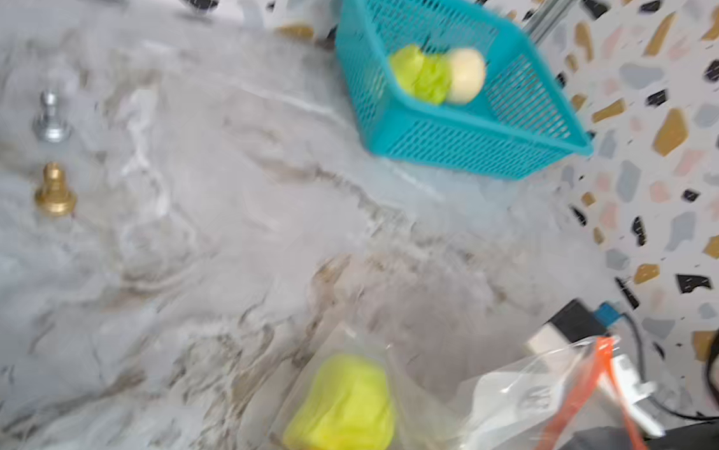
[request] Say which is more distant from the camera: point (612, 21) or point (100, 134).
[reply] I'd go with point (612, 21).
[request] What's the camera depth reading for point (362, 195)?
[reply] Point (362, 195) sits about 48.3 centimeters away.
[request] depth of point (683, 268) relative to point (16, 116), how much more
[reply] Point (683, 268) is farther by 30.0 centimeters.
